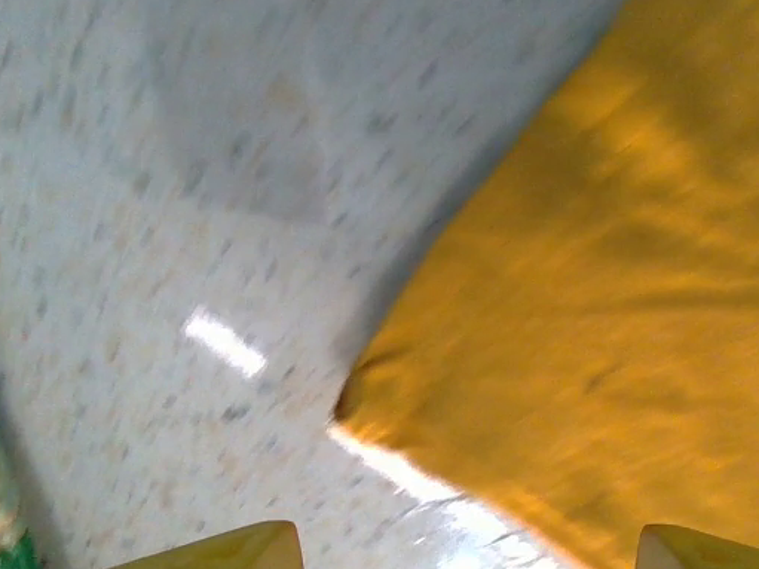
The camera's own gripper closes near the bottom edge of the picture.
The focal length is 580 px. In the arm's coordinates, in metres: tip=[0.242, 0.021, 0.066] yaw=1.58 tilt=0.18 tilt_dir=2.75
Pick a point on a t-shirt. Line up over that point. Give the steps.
T-shirt: at (683, 284)
Where the gripper would land: (453, 411)
Gap right in the image ≈ 0.055 m
Gap up in the image ≈ 0.031 m
Image right, in the arm's axes = (cos(yaw), sin(yaw)) = (cos(1.58), sin(1.58)) = (-0.009, 1.000)
Image up, in the arm's axes = (-sin(yaw), cos(yaw)) = (-1.000, -0.009)
Move = gap right × image right + gap up × image up = 0.055 × (-0.009, 1.000) + 0.031 × (-1.000, -0.009) = (-0.031, 0.055) m
Target = tip + move = (0.242, 0.021) + (-0.031, 0.055) = (0.211, 0.076) m
Distance to move = √((-0.031)² + 0.055²) = 0.063 m
Already lined up (within 0.02 m)? 0.063 ≥ 0.02, so no
